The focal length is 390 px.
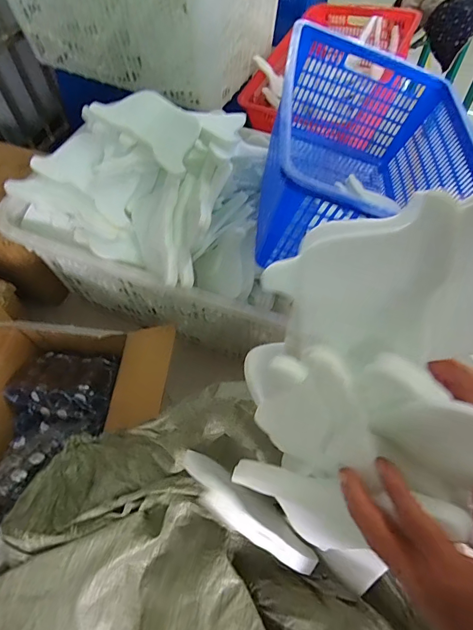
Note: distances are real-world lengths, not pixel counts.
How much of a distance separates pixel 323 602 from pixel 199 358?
0.738 metres

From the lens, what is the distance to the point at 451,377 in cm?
35.9

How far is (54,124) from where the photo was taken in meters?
1.533

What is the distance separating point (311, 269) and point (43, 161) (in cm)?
76.4

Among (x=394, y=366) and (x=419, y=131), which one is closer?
(x=394, y=366)

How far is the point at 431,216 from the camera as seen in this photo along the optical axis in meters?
0.305

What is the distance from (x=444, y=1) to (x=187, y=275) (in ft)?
5.135

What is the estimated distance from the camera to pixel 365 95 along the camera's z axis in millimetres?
907

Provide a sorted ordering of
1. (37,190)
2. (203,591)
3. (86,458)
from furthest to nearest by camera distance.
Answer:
(37,190), (86,458), (203,591)

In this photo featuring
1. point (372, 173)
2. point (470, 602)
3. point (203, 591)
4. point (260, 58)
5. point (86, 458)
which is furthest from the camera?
point (260, 58)

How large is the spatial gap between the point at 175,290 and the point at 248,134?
550 millimetres

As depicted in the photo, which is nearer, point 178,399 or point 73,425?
point 73,425

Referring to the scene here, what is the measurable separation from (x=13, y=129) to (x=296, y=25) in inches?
43.45

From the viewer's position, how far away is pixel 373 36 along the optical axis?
1.305 m

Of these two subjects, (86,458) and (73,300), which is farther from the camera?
(73,300)

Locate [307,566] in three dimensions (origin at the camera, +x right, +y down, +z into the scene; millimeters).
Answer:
(95, 324, 529)

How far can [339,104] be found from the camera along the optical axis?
93.8 centimetres

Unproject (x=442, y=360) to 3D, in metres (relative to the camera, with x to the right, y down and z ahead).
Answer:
(0.194, 0.041, 0.360)

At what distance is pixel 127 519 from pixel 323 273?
43.6 centimetres

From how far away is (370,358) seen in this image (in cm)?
31.6

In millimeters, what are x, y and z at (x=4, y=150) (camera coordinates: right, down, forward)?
(-661, -477, 1112)

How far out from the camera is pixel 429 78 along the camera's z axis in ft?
2.764

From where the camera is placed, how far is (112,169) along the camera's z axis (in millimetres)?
846
